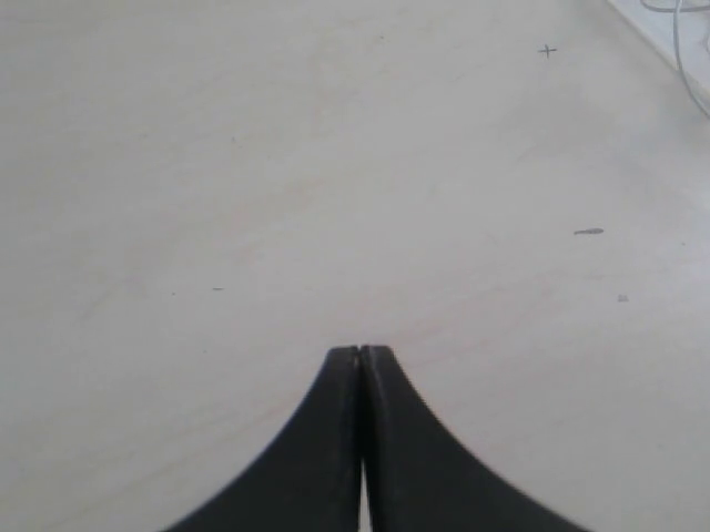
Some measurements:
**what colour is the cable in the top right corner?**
white or light grey

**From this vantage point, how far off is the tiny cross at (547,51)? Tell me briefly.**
Approximately 299 mm.

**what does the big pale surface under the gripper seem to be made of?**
it looks like pale wood or a wood-like board with a faint grain.

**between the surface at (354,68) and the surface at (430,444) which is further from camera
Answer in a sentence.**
The surface at (354,68), it's more distant.

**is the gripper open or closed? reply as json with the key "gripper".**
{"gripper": "closed"}

